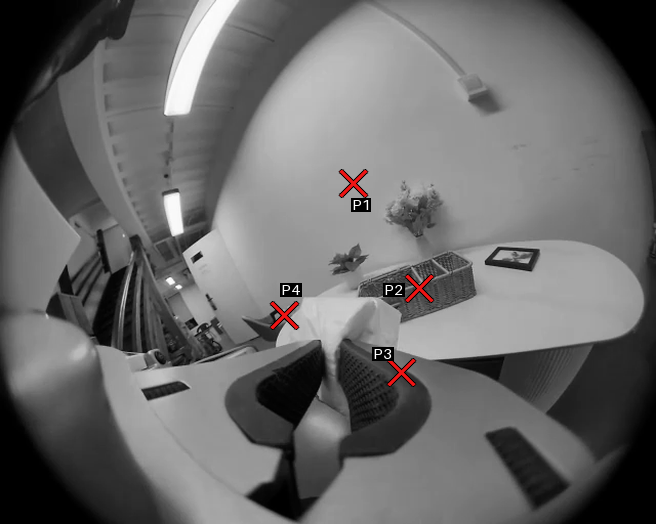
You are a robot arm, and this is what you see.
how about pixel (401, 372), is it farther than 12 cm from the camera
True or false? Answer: False
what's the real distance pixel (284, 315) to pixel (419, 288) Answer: Around 148.9 cm
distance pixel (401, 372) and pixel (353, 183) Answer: Around 84.2 cm
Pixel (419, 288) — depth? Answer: Around 35.3 cm
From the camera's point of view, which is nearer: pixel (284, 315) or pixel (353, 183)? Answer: Pixel (353, 183)
